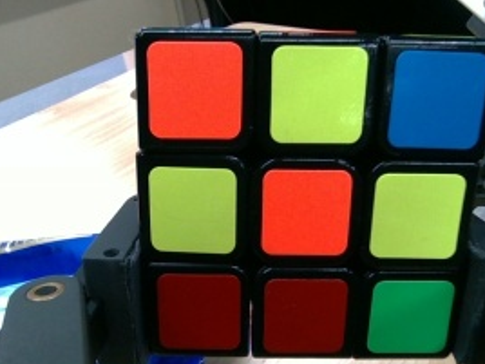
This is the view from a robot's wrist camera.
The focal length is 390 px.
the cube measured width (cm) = 6.1
